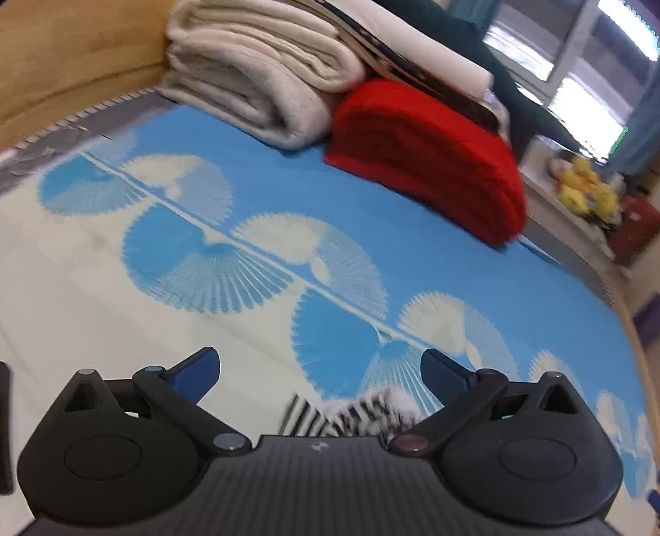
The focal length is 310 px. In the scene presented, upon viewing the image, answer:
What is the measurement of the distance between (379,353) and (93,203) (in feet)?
1.808

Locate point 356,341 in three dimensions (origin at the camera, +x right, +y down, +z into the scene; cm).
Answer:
(3.8, 10.4, 43.4)

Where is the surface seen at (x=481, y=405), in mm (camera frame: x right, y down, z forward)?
(42, 38, 72)

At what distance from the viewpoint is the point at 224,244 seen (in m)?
0.476

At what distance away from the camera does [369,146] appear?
72.6 centimetres

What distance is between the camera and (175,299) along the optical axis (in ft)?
1.242

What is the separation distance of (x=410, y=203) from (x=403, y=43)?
1.440 feet

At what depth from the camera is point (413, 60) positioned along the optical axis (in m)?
0.651

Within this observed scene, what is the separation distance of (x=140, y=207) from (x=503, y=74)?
0.982 m

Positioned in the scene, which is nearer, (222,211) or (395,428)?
(395,428)

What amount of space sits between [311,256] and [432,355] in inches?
16.16

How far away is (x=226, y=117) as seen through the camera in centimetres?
74.0

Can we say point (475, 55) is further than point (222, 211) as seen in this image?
Yes

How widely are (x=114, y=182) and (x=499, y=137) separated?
94.7 centimetres

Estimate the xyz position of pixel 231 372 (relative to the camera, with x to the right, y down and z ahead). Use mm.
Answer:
(-116, 123, 339)

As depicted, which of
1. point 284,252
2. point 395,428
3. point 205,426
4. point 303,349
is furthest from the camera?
point 284,252

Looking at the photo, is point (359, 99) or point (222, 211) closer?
point (222, 211)

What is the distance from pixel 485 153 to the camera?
64.5cm

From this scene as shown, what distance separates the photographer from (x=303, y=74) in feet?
2.207

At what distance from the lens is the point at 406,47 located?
25.04 inches

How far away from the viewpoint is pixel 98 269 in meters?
0.358

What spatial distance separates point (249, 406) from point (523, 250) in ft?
3.062

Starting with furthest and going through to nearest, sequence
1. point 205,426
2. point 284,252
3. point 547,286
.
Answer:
point 547,286, point 284,252, point 205,426
